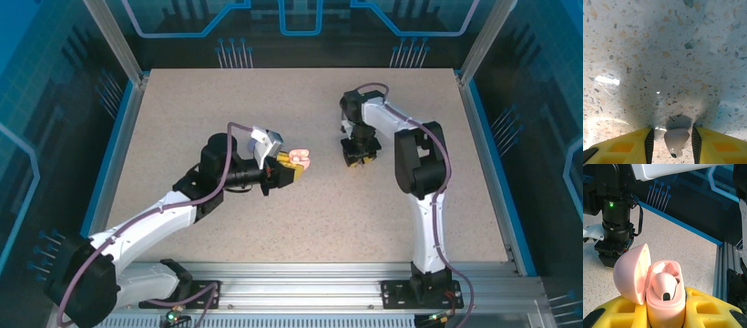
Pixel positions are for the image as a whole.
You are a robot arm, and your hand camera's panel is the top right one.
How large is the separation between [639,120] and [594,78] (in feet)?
0.12

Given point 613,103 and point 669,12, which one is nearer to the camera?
point 669,12

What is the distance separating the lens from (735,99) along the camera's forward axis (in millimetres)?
76

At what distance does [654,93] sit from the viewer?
0.07 meters

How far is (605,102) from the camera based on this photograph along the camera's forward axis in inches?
3.12

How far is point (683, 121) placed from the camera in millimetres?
86

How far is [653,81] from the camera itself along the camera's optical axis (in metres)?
0.07

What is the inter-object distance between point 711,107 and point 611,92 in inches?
2.31

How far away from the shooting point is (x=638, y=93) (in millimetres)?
75

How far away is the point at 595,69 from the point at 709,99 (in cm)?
6.4

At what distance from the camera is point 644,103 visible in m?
0.08

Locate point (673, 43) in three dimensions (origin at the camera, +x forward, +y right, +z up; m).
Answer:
(0.060, 0.004, 0.017)

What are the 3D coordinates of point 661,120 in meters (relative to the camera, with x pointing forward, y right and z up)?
(0.086, -0.002, -0.025)

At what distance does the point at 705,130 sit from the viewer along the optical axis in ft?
0.26

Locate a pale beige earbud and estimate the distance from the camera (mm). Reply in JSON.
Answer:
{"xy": [676, 141], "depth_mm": 81}

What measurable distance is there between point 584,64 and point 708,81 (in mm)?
63
